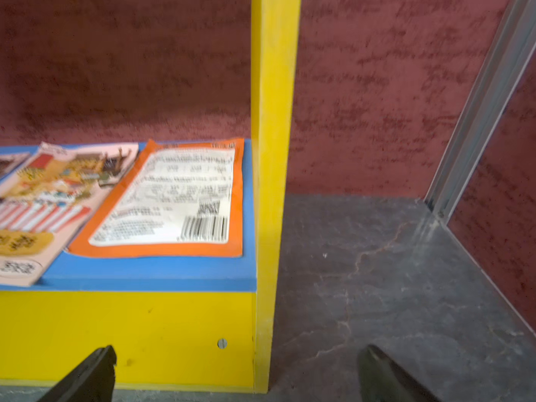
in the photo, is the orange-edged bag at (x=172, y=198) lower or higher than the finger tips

The orange-edged bag at (x=172, y=198) is higher in the photo.

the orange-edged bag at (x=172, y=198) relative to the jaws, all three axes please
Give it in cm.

4.9 centimetres left, 0.7 centimetres up and 12.8 centimetres forward in the gripper frame.

